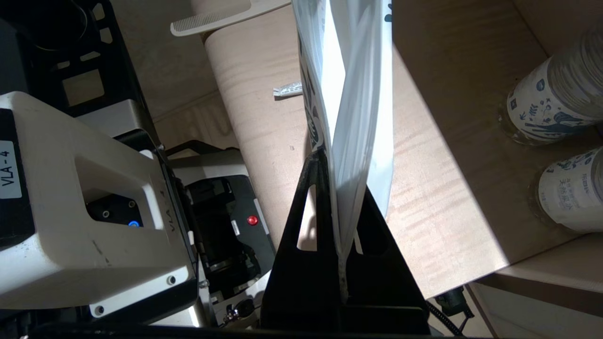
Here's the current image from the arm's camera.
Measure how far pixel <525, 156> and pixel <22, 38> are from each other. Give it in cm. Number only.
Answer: 72.0
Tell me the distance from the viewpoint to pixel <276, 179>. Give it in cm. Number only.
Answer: 32.5
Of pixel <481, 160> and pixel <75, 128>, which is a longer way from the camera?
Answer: pixel <481, 160>
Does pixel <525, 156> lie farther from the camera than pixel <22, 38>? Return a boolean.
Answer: false
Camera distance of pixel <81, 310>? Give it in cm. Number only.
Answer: 39.1
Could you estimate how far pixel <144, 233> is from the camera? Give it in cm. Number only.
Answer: 32.8
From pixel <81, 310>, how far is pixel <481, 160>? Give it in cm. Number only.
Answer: 51.9
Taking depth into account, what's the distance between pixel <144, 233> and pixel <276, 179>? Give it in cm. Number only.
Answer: 15.5
